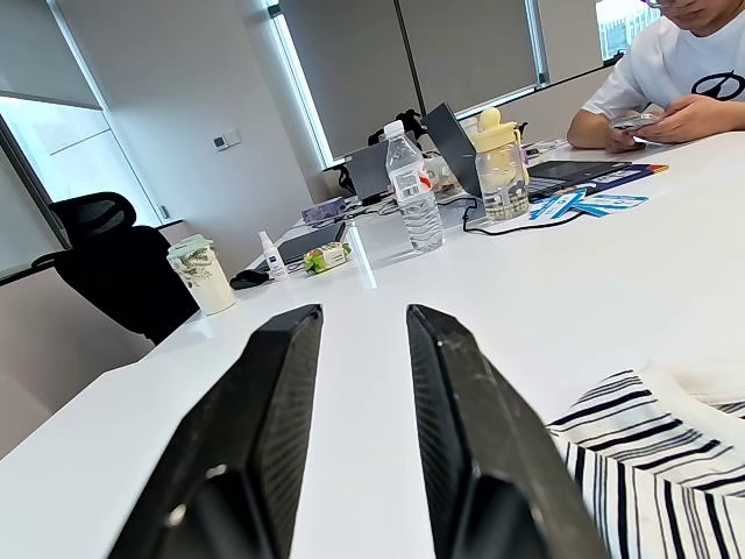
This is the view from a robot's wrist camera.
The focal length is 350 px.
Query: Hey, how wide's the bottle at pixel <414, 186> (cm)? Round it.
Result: About 6 cm
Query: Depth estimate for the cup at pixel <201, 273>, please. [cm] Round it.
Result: About 67 cm
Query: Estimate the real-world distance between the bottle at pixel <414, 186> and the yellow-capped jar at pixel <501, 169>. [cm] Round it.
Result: About 16 cm
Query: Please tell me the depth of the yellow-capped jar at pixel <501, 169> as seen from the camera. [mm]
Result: About 611 mm
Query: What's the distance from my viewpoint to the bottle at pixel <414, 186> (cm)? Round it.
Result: About 58 cm
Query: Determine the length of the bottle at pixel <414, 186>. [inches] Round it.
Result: About 9 in
